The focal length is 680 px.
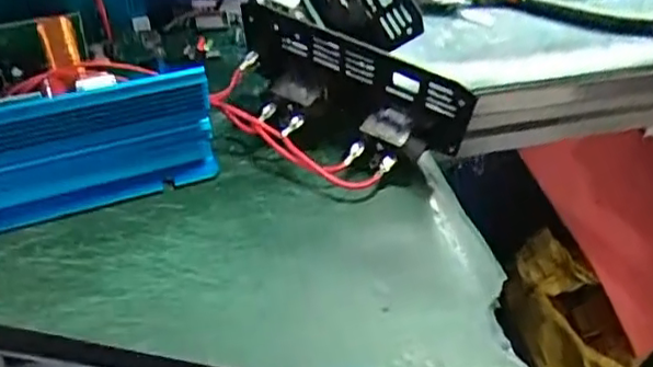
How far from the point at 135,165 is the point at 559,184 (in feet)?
2.93

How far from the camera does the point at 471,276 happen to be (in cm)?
32.9

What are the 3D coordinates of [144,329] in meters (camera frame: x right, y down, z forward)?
(-0.078, 0.062, 0.289)

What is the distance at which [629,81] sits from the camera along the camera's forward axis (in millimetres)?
474

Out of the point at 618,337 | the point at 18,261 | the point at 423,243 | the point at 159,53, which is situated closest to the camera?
the point at 18,261

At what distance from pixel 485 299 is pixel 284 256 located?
9.6cm

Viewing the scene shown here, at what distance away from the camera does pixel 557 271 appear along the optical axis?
103.2 cm

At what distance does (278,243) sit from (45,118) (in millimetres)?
124

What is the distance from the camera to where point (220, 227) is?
1.102ft

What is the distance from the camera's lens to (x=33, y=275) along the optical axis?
30.4cm

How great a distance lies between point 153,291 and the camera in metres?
0.30

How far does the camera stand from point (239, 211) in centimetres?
34.4

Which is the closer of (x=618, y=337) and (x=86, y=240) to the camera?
(x=86, y=240)

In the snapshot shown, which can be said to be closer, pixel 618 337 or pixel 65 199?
pixel 65 199

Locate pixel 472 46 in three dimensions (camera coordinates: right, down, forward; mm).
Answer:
(102, -95, 476)

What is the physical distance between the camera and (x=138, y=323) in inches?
11.41

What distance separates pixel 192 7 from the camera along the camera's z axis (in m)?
0.48

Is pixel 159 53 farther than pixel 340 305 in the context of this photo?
Yes

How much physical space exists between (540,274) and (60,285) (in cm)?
85.7

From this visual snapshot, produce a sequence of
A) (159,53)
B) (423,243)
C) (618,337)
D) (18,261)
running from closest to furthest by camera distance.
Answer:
1. (18,261)
2. (423,243)
3. (159,53)
4. (618,337)

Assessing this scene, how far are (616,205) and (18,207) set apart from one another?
1048 mm

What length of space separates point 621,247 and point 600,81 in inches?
31.87

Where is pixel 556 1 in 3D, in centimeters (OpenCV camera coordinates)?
(17.8, -14.1, 53.1)
